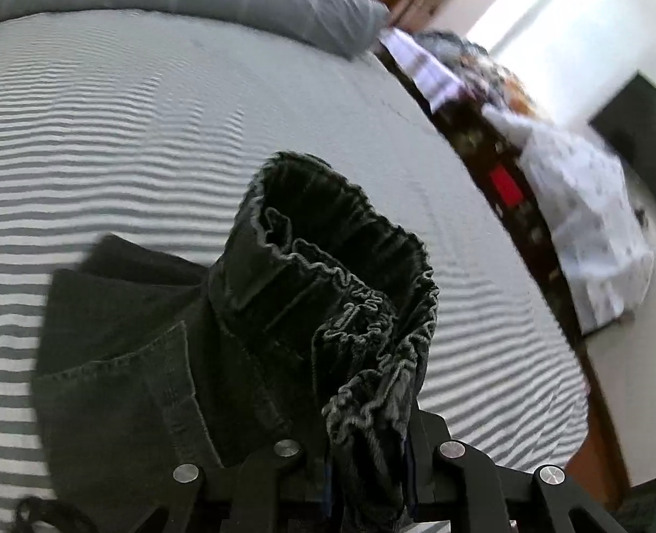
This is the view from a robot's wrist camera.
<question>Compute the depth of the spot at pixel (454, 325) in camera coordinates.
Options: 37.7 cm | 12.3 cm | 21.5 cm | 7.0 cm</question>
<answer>37.7 cm</answer>
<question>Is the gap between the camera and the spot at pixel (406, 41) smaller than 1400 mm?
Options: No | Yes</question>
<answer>No</answer>
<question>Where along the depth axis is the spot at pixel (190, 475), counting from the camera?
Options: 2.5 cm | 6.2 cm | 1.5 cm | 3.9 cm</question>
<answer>6.2 cm</answer>
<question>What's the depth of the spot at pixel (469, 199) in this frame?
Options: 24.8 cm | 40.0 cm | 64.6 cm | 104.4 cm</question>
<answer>64.6 cm</answer>
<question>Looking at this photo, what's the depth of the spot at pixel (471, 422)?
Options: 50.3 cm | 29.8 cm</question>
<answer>29.8 cm</answer>
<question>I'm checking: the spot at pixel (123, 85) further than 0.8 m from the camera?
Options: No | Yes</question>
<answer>No</answer>
